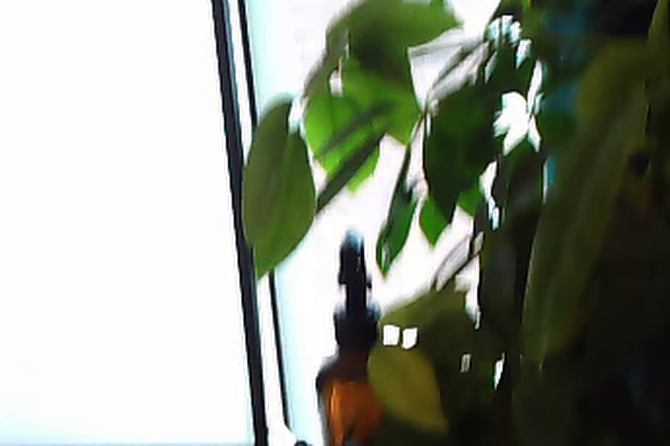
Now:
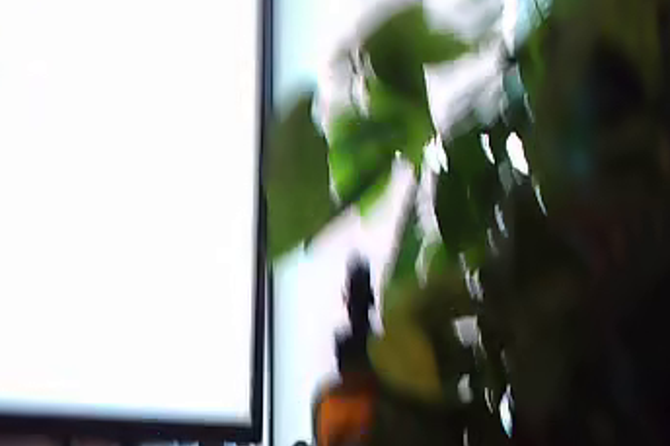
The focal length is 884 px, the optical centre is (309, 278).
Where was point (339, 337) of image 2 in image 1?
[338, 319]
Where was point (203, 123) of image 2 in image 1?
[172, 157]
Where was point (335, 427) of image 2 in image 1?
[336, 410]
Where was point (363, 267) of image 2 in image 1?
[356, 248]
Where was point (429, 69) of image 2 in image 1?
[413, 50]
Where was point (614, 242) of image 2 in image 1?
[619, 275]
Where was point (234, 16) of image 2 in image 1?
[191, 35]
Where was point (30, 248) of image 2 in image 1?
[8, 296]
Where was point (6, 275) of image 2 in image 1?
out of view
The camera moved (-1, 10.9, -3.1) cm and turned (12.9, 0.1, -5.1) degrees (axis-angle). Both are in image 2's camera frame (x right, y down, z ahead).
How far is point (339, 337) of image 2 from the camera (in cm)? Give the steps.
Match in image 1: (338, 319)
Lens distortion: small
Corrected for the turn = (338, 319) rotated by (-12.9, -0.1, 5.1) degrees = (324, 526)
Parallax in y = 526 - 337 = 189 px
Pixels from centre = 526 - 278 = 248 px
Depth = (focal length * move down - pixels from centre * move ahead) / parallax = (884 * 10.9 - 248 * (-3.1)) / 189 = (9635.6 - (-768.8)) / 189 = 10404.4 / 189 = 55.0 cm
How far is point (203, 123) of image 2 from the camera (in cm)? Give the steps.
Match in image 1: (172, 157)
Lens distortion: small
Corrected for the turn = (172, 157) rotated by (-12.9, -0.1, 5.1) degrees = (174, 345)
Parallax in y = 345 - 123 = 222 px
Pixels from centre = 345 - 278 = 67 px
Depth = (focal length * move down - pixels from centre * move ahead) / parallax = (884 * 10.9 - 67 * (-3.1)) / 222 = (9635.6 - (-207.7)) / 222 = 9843.3 / 222 = 44.3 cm
